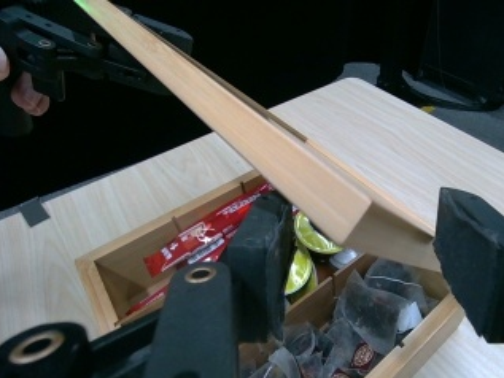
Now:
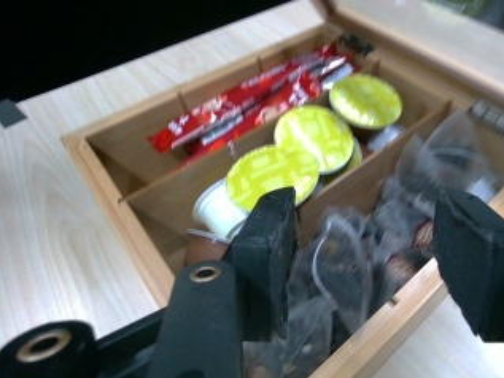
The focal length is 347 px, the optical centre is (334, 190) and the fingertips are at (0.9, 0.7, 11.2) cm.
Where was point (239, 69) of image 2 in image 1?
[223, 194]
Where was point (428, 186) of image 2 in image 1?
[367, 311]
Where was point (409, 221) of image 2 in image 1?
[352, 339]
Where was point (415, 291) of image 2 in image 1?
out of view
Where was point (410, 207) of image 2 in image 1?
[353, 327]
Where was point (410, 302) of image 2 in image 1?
out of view
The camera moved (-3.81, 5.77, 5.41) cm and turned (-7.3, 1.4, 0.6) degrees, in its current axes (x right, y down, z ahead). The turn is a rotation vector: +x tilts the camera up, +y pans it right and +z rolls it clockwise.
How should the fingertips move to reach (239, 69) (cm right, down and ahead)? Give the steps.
In image 1: (223, 194)
Lens distortion: small
With the camera's turn undone = (223, 194) rotated by (7.3, -1.4, -0.6) degrees = (213, 151)
Shift in y = 151 - 69 = 82 px
Pixels from centre = 151 - 190 = -39 px
Depth = (focal length · move down - pixels from centre · move ahead) / shift = (347 · 5.77 - (-39) · 5.41) / 82 = (2002.19 - (-210.99)) / 82 = 2213.18 / 82 = 27.0 cm
Right of the camera = (x - centre x) · depth / focal length = (239 - 334) · 27.0 / 347 = -7.4 cm
Down from the camera = (y - centre y) · depth / focal length = (69 - 190) · 27.0 / 347 = -9.4 cm
Offset = (right, down, depth) - fingertips = (-7.4, -9.4, 27.0) - (0.9, 0.7, 11.2) = (-8.3, -10.1, 15.8) cm
Between the fingers? no
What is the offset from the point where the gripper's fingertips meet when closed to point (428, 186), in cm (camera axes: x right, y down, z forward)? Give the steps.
In image 1: (367, 311)
Lens distortion: small
With the camera's turn undone = (367, 311) rotated by (7.3, -1.4, -0.6) degrees = (358, 263)
Shift in y = 263 - 186 = 77 px
Pixels from centre = 263 - 190 = 73 px
Depth = (focal length · move down - pixels from centre · move ahead) / shift = (347 · 5.77 - 73 · 5.41) / 77 = (2002.19 - 394.93) / 77 = 1607.26 / 77 = 20.9 cm
Right of the camera = (x - centre x) · depth / focal length = (428 - 334) · 20.9 / 347 = 5.7 cm
Down from the camera = (y - centre y) · depth / focal length = (186 - 190) · 20.9 / 347 = -0.2 cm
Offset = (right, down, depth) - fingertips = (5.7, -0.2, 20.9) - (0.9, 0.7, 11.2) = (4.8, -0.9, 9.7) cm
Between the fingers? no
